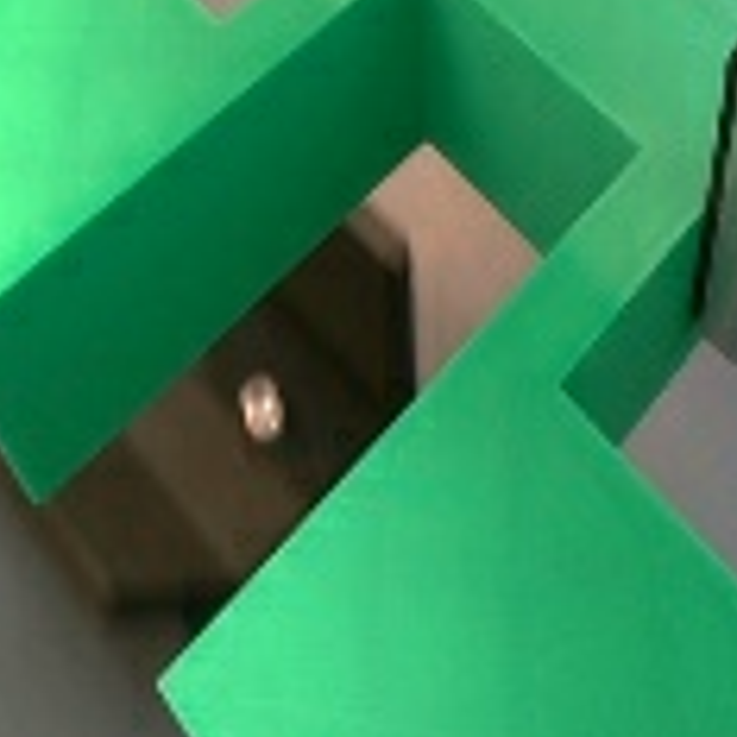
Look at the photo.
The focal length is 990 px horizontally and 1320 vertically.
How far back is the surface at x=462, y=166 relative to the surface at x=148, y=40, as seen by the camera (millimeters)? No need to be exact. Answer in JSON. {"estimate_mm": 24}
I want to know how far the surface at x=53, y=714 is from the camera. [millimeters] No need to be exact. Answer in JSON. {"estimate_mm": 230}
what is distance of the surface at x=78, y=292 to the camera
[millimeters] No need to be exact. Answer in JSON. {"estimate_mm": 135}
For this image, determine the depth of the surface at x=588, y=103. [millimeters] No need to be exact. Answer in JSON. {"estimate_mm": 134}
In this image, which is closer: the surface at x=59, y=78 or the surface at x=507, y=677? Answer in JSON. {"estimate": "surface at x=507, y=677"}
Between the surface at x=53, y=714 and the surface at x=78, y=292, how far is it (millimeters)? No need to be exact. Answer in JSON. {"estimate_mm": 119}
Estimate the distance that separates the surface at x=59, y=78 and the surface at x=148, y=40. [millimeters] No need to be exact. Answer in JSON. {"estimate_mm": 12}
